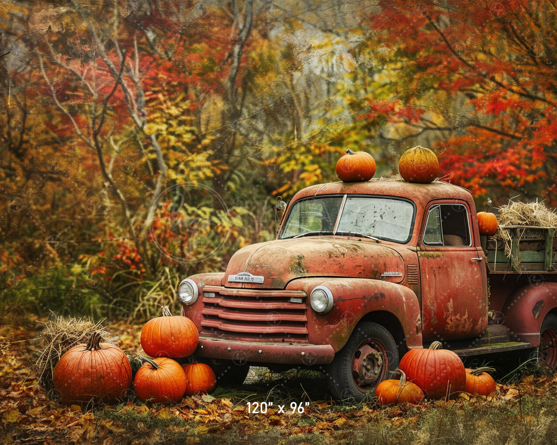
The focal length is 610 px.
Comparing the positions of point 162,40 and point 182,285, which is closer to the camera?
point 182,285

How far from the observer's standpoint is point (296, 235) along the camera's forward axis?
688 centimetres

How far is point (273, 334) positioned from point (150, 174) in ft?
23.3

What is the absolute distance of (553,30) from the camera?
11.6 m

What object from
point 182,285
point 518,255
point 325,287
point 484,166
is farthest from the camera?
point 484,166

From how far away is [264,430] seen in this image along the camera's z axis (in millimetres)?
4781

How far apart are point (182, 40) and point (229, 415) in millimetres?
9330

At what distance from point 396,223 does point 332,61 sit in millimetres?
7512

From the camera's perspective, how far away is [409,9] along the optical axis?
12844mm

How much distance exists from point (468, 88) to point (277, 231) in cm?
700

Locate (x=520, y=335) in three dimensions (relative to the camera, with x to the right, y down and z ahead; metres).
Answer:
(2.95, 1.38, 7.45)

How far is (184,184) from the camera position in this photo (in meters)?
11.8

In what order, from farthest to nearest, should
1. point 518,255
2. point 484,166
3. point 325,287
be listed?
point 484,166
point 518,255
point 325,287

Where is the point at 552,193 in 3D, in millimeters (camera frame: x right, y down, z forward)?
(5620, -605, 12531)

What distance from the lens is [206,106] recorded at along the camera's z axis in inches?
492

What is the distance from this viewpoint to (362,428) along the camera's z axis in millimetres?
4586

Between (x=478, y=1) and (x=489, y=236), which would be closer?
(x=489, y=236)

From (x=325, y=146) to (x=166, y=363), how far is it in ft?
25.8

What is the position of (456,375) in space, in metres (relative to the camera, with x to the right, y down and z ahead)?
(1.60, 1.37, 5.48)

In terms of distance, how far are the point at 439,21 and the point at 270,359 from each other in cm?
984

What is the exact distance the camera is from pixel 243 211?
1221 centimetres

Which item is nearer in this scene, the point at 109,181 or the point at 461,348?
the point at 461,348

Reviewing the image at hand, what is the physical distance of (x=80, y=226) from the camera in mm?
11266
